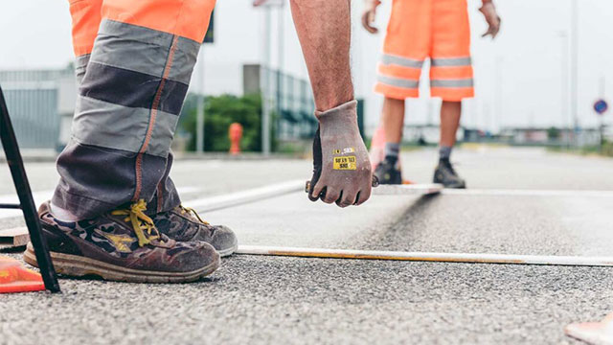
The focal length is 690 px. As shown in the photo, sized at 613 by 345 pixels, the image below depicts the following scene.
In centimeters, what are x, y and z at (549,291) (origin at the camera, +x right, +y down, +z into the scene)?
(49, 24, 139)

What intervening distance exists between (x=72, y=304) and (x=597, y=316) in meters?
0.92

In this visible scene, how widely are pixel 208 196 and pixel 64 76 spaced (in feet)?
55.0

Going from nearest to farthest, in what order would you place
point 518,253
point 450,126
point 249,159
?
point 518,253, point 450,126, point 249,159

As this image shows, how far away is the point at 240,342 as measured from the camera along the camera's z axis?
99 centimetres

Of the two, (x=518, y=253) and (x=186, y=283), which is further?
(x=518, y=253)

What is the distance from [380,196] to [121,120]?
2768 millimetres

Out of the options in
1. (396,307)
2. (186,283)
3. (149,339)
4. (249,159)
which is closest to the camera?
(149,339)

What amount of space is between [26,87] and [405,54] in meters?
21.3

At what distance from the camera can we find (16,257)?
182 centimetres

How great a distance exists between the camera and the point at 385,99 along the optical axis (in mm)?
3541

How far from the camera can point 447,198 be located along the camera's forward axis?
3.67m

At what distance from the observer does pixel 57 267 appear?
1486 mm

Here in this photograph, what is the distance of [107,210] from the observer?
146cm

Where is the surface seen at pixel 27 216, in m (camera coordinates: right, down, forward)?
(-0.52, 0.08, 1.29)

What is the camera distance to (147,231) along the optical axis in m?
1.52

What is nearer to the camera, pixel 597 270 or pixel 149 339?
pixel 149 339

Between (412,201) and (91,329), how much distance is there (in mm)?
2709

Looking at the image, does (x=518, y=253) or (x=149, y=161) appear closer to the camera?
(x=149, y=161)

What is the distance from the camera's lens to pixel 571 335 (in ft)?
3.44

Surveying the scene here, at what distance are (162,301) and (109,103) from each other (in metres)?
0.43

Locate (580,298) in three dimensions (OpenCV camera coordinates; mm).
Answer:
(530, 243, 1337)

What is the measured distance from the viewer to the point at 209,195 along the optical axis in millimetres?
3988
